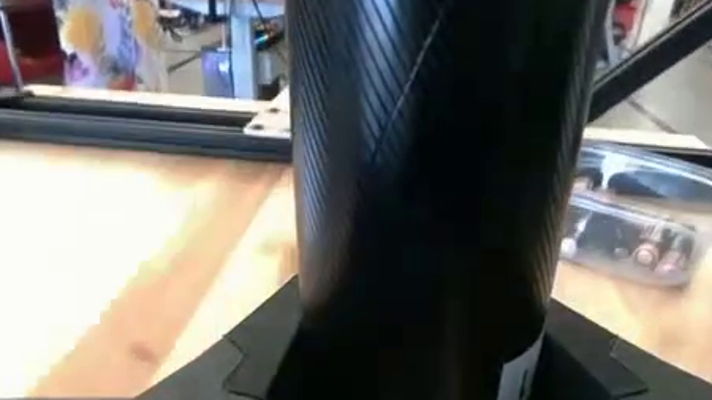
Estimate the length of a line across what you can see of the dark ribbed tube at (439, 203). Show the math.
Physical size ≈ 3.5 cm
Opposite edges: (298, 203), (564, 203)
Size in pixels = 564 - 298 = 266 px
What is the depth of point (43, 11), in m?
2.281
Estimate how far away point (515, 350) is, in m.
0.071
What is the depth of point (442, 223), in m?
0.061
